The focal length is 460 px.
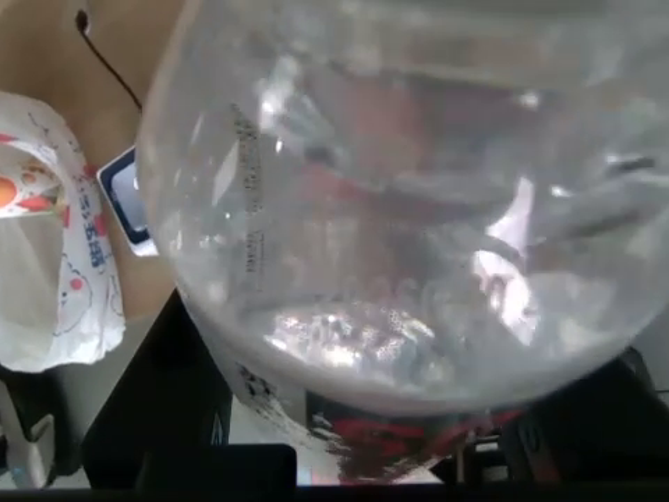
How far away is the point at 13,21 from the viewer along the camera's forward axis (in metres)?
0.634

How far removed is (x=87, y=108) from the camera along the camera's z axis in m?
0.602

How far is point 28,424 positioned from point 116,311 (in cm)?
143.6

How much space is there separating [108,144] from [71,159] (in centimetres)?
6.4

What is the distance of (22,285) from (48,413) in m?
1.351

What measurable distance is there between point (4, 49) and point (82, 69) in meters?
0.189

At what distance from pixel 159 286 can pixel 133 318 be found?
0.063 m

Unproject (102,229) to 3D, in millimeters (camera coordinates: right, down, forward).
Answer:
(-282, -26, 541)

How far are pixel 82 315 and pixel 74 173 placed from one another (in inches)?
6.69

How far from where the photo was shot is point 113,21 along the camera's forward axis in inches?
21.98

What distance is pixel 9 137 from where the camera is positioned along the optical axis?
503 millimetres

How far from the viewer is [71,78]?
24.07 inches

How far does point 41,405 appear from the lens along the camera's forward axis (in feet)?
5.401

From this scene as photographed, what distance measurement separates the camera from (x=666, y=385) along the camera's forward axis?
0.984m

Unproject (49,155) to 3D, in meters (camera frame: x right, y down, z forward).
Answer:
(-0.338, -0.113, 0.525)

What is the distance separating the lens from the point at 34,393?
163.1cm

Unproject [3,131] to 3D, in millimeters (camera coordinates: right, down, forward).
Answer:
(-379, -137, 502)

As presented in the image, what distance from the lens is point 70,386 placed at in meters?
1.730
